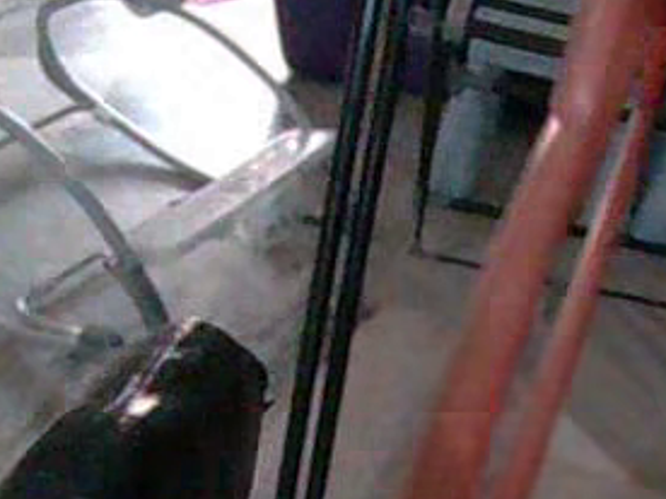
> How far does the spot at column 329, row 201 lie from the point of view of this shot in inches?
28.4 in
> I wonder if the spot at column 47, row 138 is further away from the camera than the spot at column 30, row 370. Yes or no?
yes
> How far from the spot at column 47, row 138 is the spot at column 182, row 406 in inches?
56.6 in
